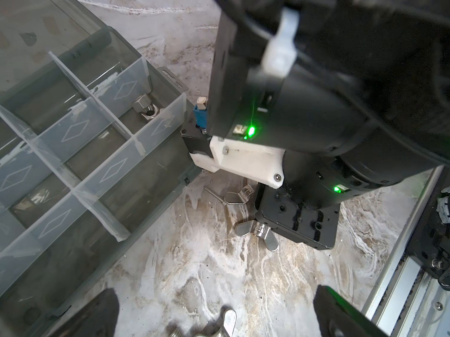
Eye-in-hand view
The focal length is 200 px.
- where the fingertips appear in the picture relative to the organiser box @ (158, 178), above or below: Below.
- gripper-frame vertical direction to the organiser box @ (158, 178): Down.
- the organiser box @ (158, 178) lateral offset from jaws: 74 millimeters left.
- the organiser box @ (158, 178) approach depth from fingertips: 175 millimeters.
